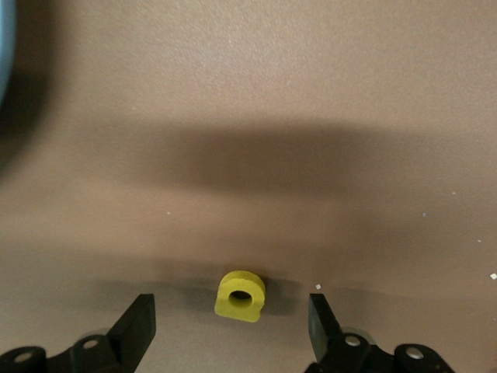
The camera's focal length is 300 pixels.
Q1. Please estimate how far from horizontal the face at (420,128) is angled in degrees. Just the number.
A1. 0

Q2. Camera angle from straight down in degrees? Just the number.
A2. 17

